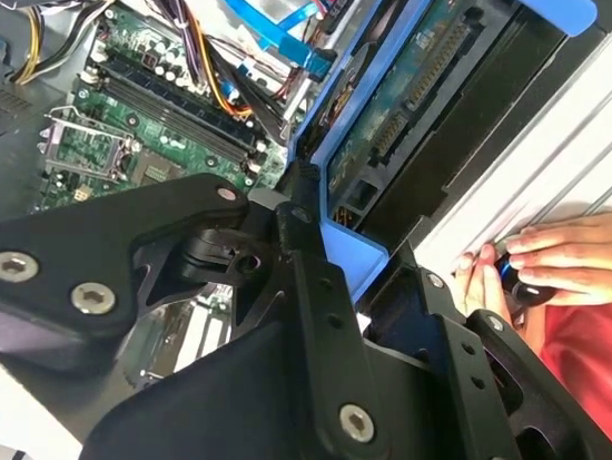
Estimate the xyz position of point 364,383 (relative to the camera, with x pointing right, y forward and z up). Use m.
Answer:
(0.009, 0.069, -0.024)

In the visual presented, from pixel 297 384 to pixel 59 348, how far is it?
34 mm

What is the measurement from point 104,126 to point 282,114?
17.3 centimetres

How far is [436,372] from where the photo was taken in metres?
0.087

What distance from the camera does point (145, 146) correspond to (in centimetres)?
39.7

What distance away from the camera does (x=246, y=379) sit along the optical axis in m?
0.069

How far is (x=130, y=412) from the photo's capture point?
0.057 metres

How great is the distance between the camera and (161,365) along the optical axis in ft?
1.367

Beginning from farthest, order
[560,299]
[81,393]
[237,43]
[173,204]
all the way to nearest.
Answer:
[560,299] → [237,43] → [173,204] → [81,393]

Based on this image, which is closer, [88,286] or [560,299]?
[88,286]

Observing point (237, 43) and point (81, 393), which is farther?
point (237, 43)

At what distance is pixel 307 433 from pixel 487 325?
7.1 centimetres

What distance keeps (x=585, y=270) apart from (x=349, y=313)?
0.409 m

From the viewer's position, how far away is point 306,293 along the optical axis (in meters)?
0.082

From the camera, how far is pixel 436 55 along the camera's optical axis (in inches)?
4.18

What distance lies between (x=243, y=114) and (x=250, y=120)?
30 millimetres

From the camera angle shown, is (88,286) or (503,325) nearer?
(88,286)

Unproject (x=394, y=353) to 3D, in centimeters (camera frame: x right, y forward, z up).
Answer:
(1.8, 9.0, -2.5)

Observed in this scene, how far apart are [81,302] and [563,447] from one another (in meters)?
0.095

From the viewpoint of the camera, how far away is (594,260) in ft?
1.303

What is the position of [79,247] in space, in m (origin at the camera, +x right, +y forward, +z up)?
(-0.037, 0.073, -0.003)

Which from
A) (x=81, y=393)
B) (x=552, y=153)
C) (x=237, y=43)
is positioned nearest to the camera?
(x=81, y=393)

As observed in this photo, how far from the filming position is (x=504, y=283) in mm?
454
